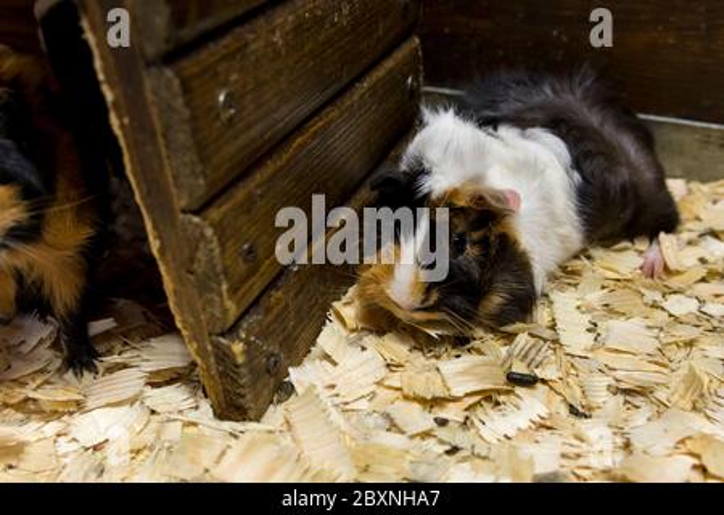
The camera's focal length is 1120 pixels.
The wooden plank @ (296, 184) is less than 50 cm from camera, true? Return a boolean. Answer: False
